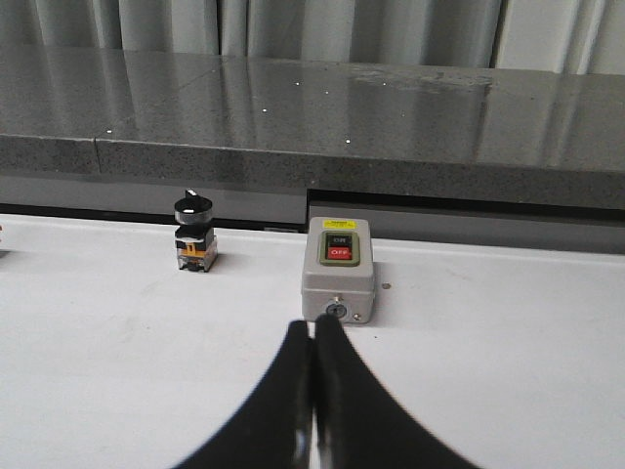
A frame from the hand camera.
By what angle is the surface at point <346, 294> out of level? 87°
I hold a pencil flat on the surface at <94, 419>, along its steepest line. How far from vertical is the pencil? 90°
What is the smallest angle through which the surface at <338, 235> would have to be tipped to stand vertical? 88°
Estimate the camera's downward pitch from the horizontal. 29°
